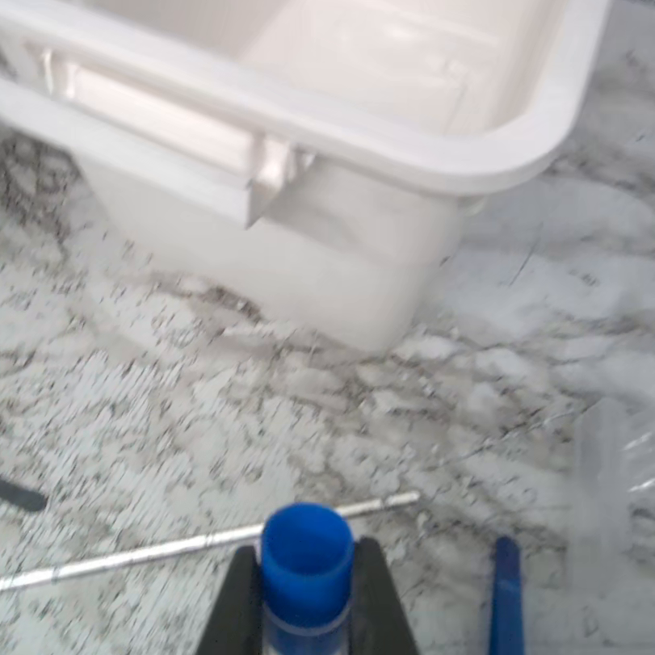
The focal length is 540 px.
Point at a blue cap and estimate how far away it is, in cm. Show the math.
Pixel: (308, 539)
Endpoints: (262, 580), (351, 584)
Size in the image = √((351 − 262)² + (584 − 580)²) = 89 px
Physical size ≈ 1.4 cm
Distance from the camera = focal length × physical size ÷ size in the image = 540 × 1.4 ÷ 89 = 8.5 cm
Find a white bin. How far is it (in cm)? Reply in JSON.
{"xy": [291, 0], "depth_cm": 44.1}
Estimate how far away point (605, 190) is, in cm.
35.2
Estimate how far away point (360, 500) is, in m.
0.258
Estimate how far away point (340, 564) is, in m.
0.084
